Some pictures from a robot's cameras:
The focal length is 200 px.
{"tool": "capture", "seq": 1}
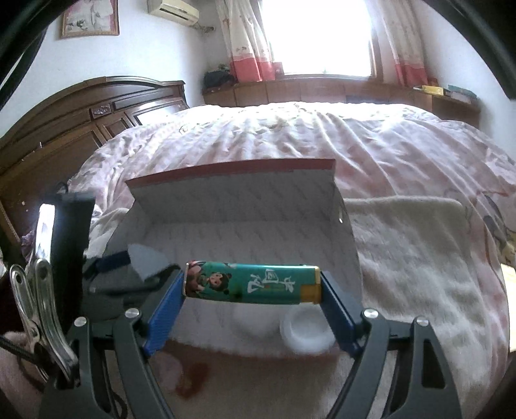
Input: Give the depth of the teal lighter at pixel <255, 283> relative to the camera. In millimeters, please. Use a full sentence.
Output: Looking through the camera, the teal lighter at pixel <255, 283> is about 103 mm away.
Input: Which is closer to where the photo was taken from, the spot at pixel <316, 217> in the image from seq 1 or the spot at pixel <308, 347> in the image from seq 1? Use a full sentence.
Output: Weighing the spot at pixel <316, 217> in the image from seq 1 against the spot at pixel <308, 347> in the image from seq 1 for camera distance, the nearer is the spot at pixel <308, 347> in the image from seq 1.
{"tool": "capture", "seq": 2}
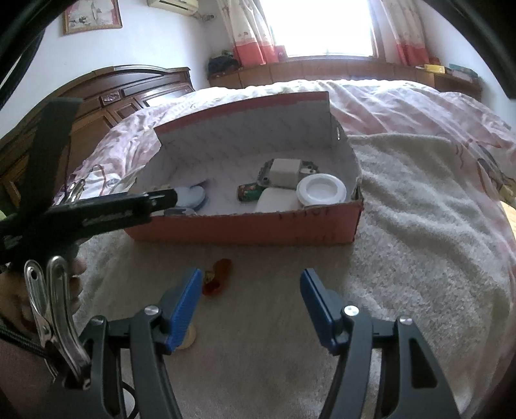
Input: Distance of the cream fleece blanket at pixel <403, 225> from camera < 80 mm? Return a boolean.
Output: False
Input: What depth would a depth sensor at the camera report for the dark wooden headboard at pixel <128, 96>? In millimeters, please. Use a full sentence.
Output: The camera is separated from the dark wooden headboard at pixel <128, 96> by 990 mm.
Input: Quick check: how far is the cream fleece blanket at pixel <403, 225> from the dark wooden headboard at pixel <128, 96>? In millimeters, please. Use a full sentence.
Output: The estimated distance from the dark wooden headboard at pixel <128, 96> to the cream fleece blanket at pixel <403, 225> is 1564 mm.
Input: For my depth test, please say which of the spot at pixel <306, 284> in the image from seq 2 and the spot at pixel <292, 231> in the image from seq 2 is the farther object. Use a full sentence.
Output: For the spot at pixel <306, 284> in the image from seq 2 versus the spot at pixel <292, 231> in the image from seq 2, the deeper object is the spot at pixel <292, 231> in the image from seq 2.
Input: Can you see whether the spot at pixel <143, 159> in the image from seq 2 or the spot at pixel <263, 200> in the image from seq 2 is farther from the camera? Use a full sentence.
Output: Between the spot at pixel <263, 200> in the image from seq 2 and the spot at pixel <143, 159> in the image from seq 2, the one that lies farther from the camera is the spot at pixel <143, 159> in the image from seq 2.
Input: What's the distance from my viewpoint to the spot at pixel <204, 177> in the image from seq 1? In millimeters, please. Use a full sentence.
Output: The camera sees the spot at pixel <204, 177> in the image from seq 1 at a depth of 217 mm.
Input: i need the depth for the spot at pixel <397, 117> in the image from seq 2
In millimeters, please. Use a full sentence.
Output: In camera coordinates, the spot at pixel <397, 117> in the image from seq 2 has a depth of 259 mm.
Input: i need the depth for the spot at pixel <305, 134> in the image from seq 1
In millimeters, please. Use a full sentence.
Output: The z-distance from the camera to the spot at pixel <305, 134> in the image from seq 1 is 393 mm.
